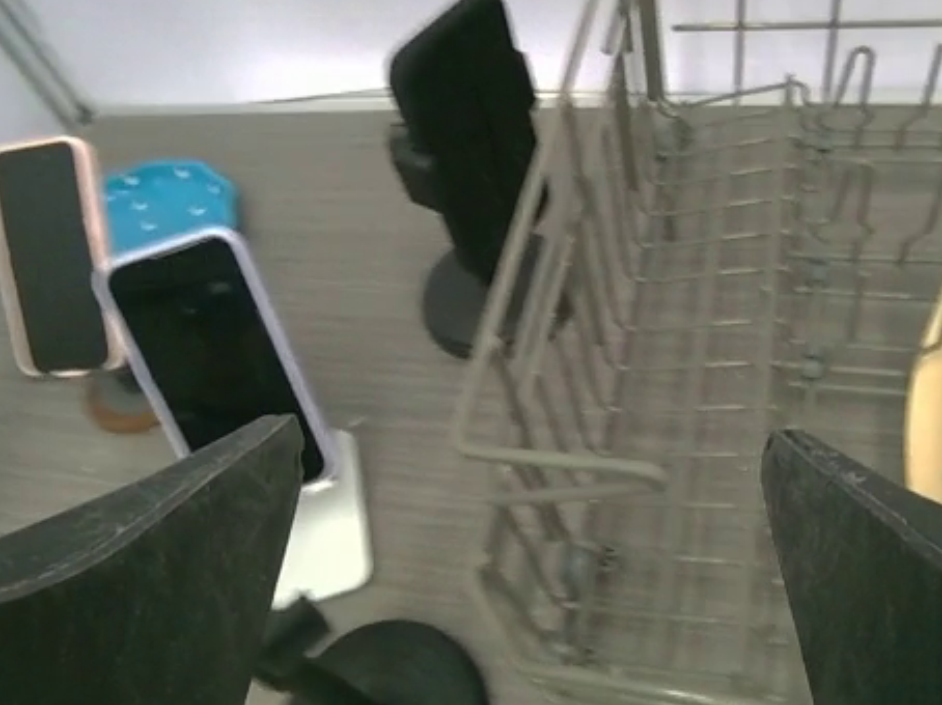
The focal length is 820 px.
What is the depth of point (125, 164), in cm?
77.3
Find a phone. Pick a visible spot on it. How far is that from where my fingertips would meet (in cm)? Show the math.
Where the fingertips would meet: pixel (527, 447), depth ≈ 14.9 cm
Phone: pixel (44, 183), depth ≈ 50.7 cm
Ahead = object depth - fingertip depth = 50.7 - 14.9 = 35.8 cm
Right of the fingertips ≈ -31.1 cm
Down from the fingertips ≈ -12.3 cm
Straight-line distance = √(ahead² + right² + down²) = √(35.8² + (-31.1)² + (-12.3)²) = 49.0 cm
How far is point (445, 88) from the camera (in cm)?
38.3
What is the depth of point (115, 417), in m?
0.57
